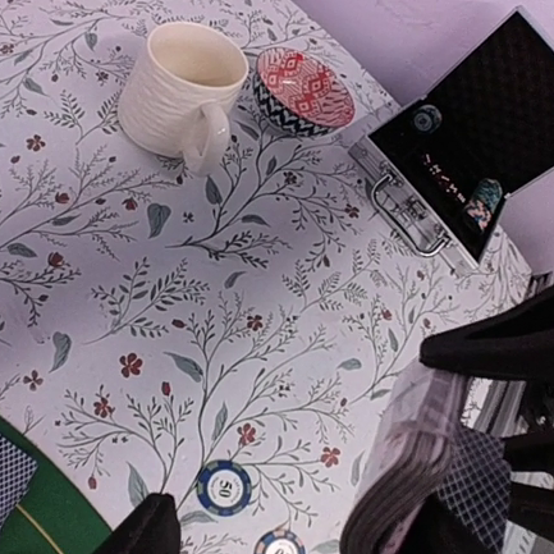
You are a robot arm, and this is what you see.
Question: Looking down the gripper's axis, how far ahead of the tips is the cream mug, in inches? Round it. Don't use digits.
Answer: eleven inches

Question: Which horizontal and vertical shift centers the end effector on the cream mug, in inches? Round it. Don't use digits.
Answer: four inches to the left, three inches up

